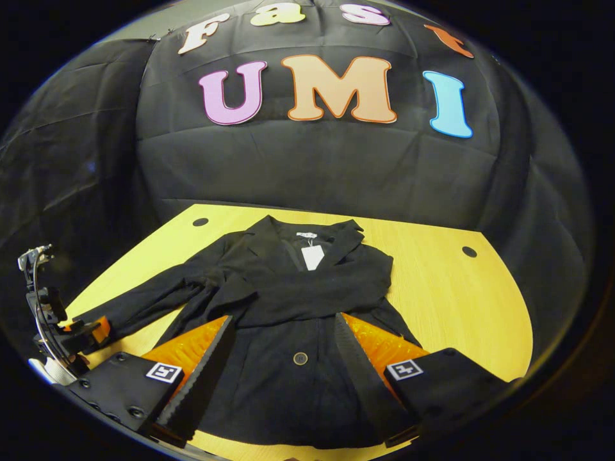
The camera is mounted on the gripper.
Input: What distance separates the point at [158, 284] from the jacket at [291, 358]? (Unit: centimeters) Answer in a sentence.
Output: Going straight from the point at [158, 284] to the jacket at [291, 358] covers 30.8 centimetres.
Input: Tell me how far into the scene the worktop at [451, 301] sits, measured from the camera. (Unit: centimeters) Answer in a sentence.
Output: The range from the camera to the worktop at [451, 301] is 32.7 centimetres.
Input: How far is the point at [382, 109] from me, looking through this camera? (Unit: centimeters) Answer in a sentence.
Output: From the viewpoint of this photo, the point at [382, 109] is 56.9 centimetres away.
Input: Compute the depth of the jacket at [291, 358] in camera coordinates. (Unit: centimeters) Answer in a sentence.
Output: The range from the camera to the jacket at [291, 358] is 24.2 centimetres.
